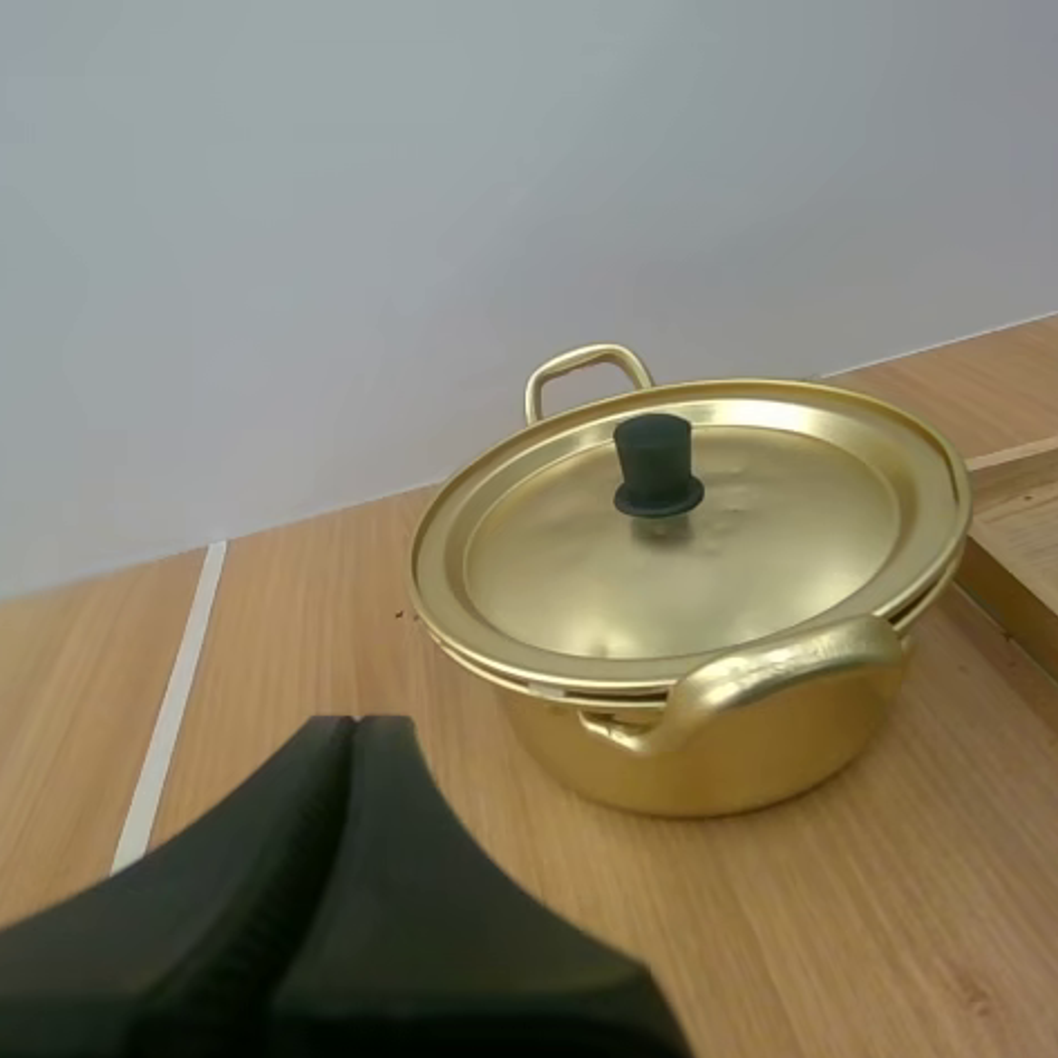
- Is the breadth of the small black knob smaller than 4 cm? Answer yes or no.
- yes
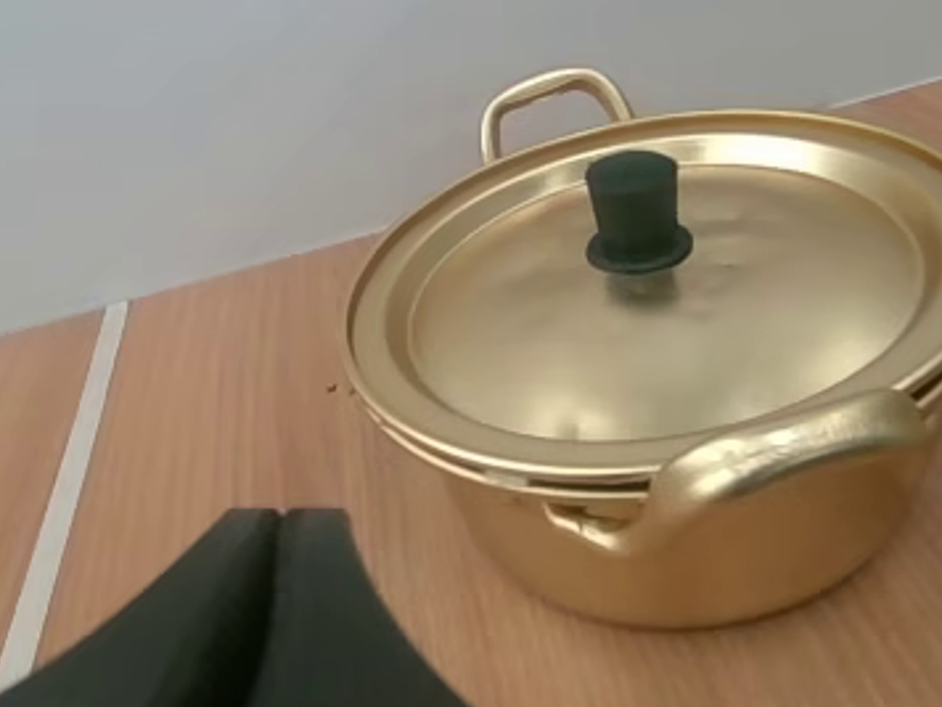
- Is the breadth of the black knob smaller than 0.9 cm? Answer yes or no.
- no
